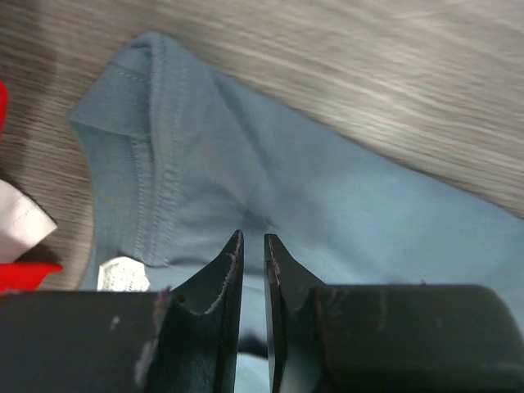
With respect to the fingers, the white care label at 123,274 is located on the left.
